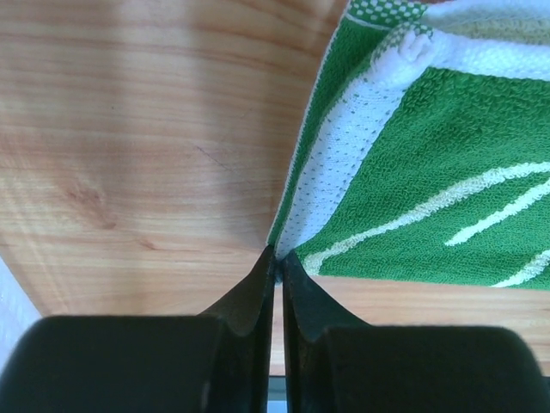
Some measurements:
Q1. For alignment with the green towel at (418, 180), is a rightward move of the end effector required?
A1. Yep.

Q2. Need depth of the green towel at (418, 180) from the camera. Report lengths in m.
A2. 0.11

